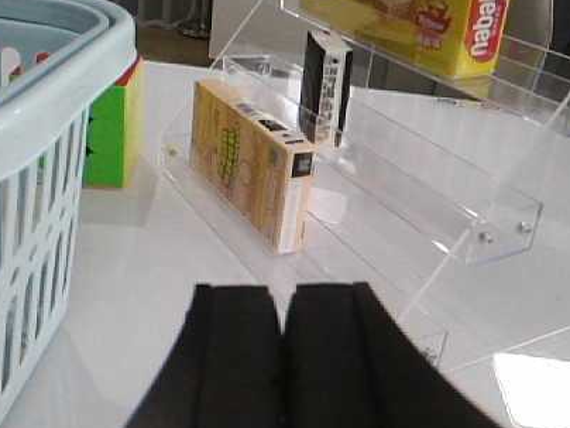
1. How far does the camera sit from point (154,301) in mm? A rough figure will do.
451 millimetres
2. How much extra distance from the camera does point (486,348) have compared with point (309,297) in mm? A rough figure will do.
343 millimetres
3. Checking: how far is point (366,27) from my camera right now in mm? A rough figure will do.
521 millimetres
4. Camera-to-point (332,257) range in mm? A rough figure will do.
523 millimetres
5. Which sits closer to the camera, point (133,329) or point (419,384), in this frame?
point (419,384)
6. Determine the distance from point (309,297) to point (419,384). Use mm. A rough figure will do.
28 millimetres
